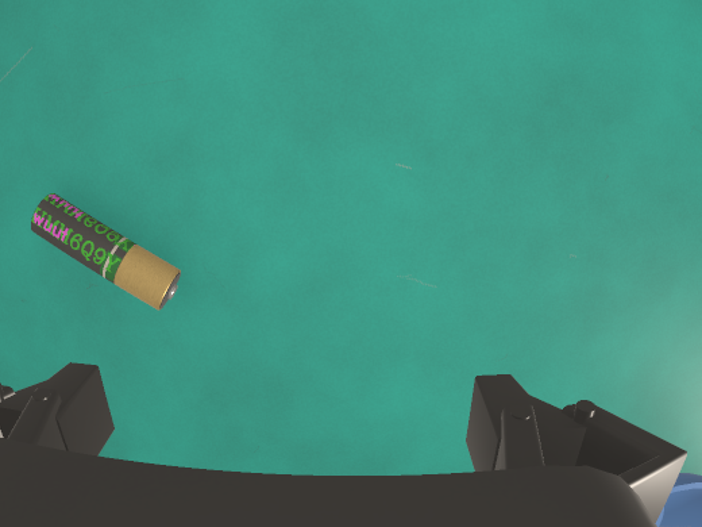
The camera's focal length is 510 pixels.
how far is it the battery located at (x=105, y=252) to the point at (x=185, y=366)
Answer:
5.0 cm
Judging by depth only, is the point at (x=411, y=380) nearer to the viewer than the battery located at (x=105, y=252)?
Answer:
no
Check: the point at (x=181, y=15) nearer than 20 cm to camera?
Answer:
yes
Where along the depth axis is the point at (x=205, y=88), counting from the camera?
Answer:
13.8 cm
